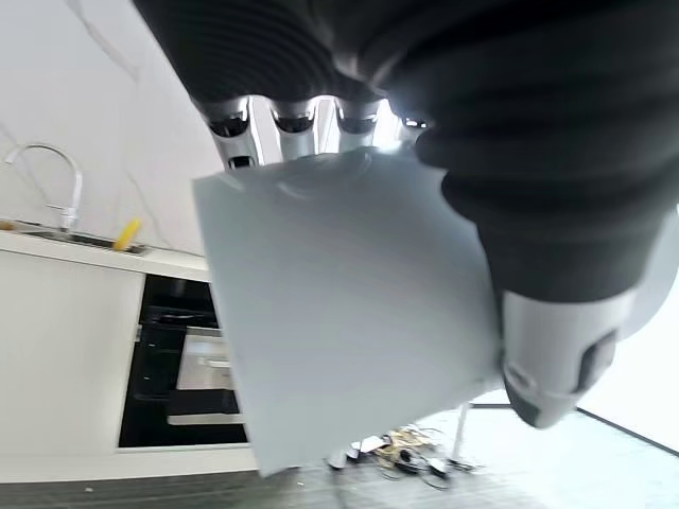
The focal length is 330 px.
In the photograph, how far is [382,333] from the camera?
0.09 metres

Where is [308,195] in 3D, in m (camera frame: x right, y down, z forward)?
(-0.011, -0.022, 0.094)

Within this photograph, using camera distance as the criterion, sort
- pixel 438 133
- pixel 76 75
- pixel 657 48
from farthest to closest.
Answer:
1. pixel 76 75
2. pixel 438 133
3. pixel 657 48

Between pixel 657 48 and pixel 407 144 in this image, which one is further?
pixel 407 144

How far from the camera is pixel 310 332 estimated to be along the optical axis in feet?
0.28

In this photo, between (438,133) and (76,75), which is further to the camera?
(76,75)

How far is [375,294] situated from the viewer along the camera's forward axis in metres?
0.09

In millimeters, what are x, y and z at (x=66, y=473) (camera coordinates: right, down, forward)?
(-889, 635, 1032)

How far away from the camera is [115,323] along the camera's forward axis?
41.32 inches

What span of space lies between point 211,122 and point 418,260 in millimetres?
80

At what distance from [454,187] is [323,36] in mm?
39

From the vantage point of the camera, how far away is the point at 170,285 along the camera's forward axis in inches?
42.89

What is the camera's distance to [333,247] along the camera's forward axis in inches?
3.50

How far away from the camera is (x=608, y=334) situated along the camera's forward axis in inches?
2.50

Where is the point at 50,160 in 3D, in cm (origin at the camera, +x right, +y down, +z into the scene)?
(-122.0, -46.5, 134.8)

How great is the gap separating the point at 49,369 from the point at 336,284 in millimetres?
1304

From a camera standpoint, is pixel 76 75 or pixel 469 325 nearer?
pixel 469 325

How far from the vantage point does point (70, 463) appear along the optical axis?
1034mm

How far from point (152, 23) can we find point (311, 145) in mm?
64

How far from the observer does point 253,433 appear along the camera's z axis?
3.22 inches

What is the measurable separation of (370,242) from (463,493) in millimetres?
1744

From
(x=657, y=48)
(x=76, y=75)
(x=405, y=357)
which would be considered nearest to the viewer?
(x=657, y=48)

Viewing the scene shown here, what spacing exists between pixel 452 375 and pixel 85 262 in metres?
1.23
